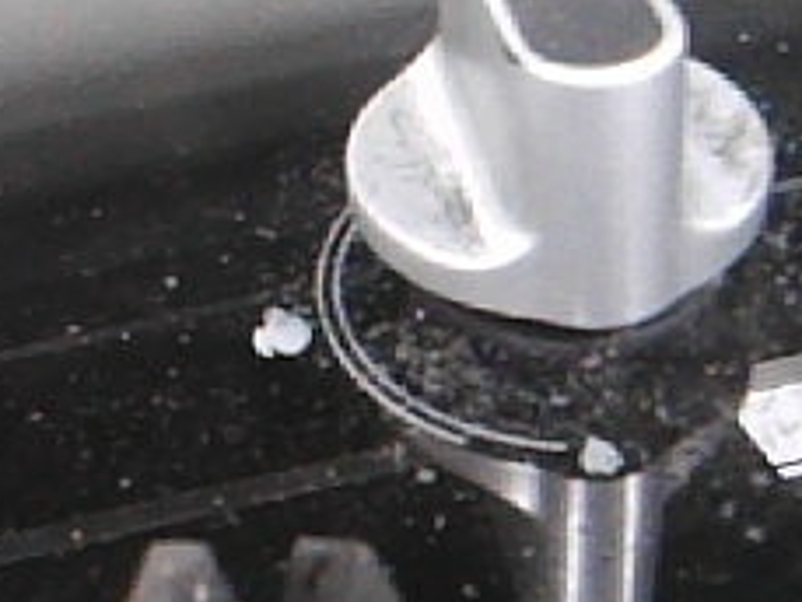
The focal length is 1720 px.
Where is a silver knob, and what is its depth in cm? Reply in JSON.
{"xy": [555, 169], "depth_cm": 16.0}
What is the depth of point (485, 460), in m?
0.170
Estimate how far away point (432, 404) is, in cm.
17.7
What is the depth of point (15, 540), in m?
0.170
